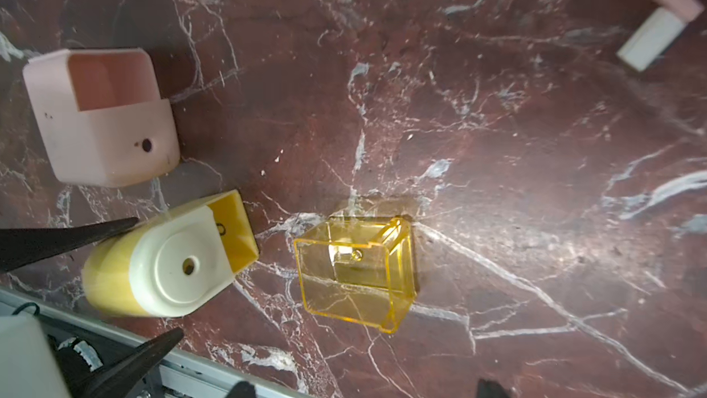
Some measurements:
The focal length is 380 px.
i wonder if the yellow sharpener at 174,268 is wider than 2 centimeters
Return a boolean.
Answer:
true
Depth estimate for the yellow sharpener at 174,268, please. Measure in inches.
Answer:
Estimated at 7.9 inches.
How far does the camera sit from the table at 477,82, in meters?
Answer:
Approximately 0.182 meters.
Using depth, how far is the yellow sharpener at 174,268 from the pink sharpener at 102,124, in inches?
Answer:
That's roughly 3.7 inches.
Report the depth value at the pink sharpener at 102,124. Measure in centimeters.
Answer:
Maybe 22.4 centimeters.
